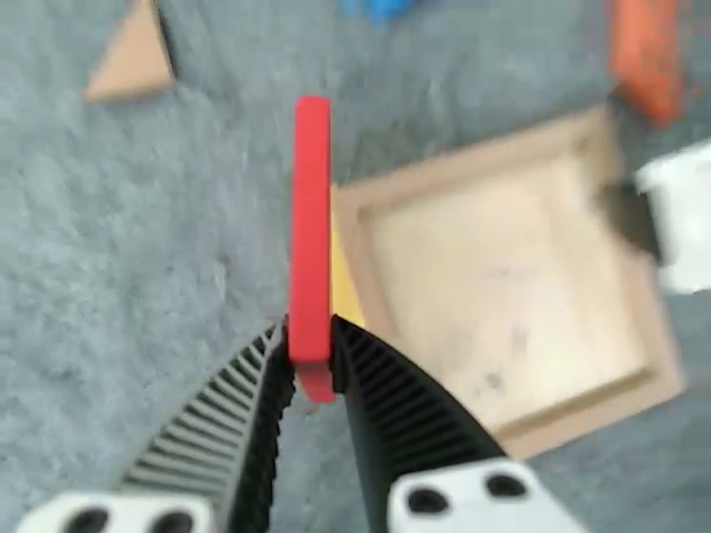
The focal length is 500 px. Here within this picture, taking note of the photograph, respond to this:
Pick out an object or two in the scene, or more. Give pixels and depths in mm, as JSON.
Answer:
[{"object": "tan triangle", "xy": [134, 58], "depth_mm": 185}]

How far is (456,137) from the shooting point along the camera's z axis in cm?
18.7

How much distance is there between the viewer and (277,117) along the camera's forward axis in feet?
0.613

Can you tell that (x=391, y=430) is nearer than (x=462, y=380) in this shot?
Yes

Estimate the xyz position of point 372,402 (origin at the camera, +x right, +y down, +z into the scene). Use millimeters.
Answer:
(4, 26, 98)

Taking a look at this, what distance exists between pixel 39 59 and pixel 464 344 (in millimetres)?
193

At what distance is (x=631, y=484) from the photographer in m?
0.201

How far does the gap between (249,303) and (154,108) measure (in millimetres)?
81

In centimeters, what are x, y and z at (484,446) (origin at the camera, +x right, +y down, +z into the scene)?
(2.2, 3.0, 8.5)

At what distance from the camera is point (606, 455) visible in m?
0.200

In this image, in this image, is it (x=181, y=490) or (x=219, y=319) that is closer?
(x=181, y=490)

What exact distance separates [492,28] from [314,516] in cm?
19.8

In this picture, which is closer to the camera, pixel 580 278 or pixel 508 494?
pixel 508 494

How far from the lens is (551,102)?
18.6 centimetres

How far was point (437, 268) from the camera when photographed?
0.630 feet

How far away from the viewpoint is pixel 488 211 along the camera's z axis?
19.0 cm

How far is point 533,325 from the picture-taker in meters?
0.193

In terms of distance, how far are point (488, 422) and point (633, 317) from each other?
6.9 cm
